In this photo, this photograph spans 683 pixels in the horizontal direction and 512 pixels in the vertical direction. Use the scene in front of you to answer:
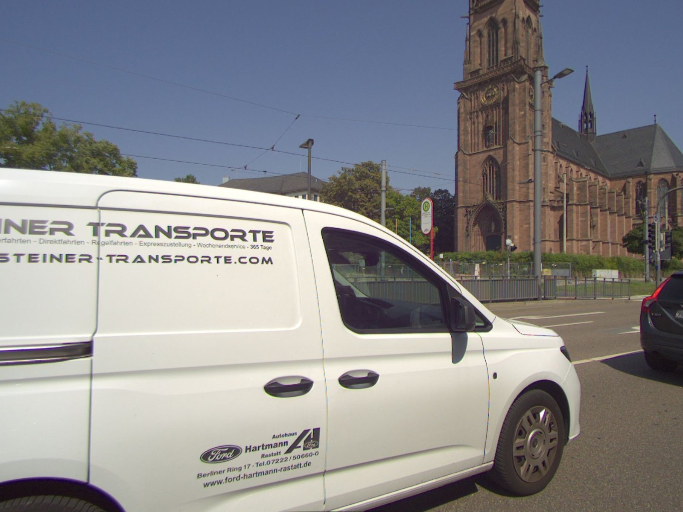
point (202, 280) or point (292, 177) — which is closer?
point (202, 280)

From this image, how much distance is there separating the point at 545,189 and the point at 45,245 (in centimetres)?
7987

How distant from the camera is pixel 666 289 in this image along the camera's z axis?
216 inches

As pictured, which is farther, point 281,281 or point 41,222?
point 281,281

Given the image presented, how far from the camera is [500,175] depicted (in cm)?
6970

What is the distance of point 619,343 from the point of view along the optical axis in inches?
306

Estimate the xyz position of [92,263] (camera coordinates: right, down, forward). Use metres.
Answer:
(-0.91, 0.03, 1.53)

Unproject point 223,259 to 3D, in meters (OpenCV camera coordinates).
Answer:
(-0.50, 0.01, 1.76)

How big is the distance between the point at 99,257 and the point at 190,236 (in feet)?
1.12

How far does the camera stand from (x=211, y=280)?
168cm

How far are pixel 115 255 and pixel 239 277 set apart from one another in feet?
1.57

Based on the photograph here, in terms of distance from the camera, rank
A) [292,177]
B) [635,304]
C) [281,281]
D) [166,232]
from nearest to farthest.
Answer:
[166,232], [281,281], [292,177], [635,304]

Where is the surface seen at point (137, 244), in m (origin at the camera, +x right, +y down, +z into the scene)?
(-0.79, -0.04, 1.62)

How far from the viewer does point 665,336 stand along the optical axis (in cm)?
548

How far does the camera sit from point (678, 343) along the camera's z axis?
5259 mm

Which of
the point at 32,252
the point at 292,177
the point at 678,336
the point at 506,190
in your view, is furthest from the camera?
the point at 506,190

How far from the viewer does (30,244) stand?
1.49 m

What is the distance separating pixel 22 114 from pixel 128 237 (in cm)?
56

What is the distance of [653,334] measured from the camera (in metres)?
5.58

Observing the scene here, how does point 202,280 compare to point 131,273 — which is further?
point 202,280

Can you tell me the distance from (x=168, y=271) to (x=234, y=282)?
0.26m

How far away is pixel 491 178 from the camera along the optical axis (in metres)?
71.2

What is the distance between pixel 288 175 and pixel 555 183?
8176 centimetres
